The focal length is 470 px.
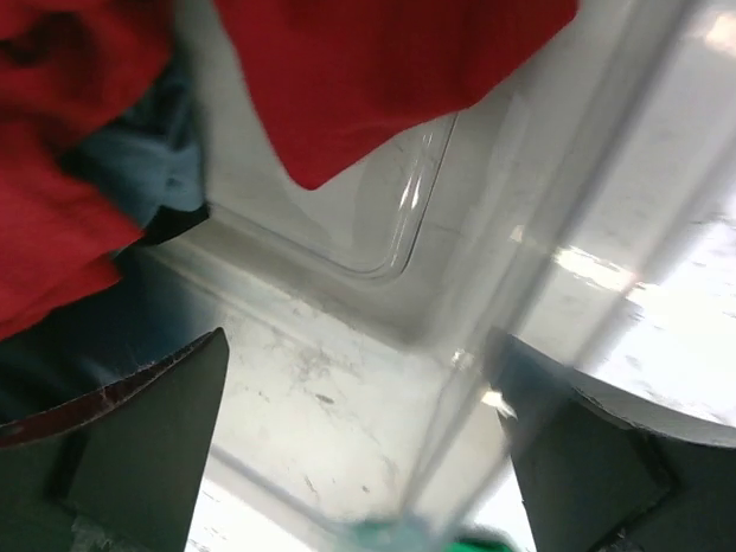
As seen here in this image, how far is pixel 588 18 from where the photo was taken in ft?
0.454

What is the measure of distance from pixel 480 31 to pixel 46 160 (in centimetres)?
14.0

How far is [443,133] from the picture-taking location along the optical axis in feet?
0.574

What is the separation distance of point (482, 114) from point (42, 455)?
0.157 m

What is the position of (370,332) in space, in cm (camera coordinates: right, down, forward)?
(0.1, 2.9, 24.2)

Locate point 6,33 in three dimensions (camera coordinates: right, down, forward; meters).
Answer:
(-0.103, -0.069, 0.130)

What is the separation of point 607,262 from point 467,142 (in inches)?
2.65

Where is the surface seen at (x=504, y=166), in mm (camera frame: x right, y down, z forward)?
(50, -40, 170)

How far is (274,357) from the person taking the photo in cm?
29.1

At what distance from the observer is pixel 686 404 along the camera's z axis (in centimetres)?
17.9

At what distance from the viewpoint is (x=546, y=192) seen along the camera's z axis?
0.550 feet

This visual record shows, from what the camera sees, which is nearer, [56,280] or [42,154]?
[42,154]

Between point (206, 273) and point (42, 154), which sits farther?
point (206, 273)

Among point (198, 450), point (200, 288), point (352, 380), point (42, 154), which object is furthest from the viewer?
point (200, 288)

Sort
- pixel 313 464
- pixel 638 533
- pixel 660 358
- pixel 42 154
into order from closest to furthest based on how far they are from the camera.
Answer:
pixel 638 533 → pixel 42 154 → pixel 660 358 → pixel 313 464

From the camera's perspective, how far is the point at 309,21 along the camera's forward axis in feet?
0.434

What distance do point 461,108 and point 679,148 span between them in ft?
0.224

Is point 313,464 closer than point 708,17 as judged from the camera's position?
No

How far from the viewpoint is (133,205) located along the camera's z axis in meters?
0.202

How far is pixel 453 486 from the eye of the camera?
0.269m

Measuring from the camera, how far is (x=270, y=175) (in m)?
0.224

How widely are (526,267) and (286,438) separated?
0.226m

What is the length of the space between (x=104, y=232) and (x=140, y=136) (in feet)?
0.130
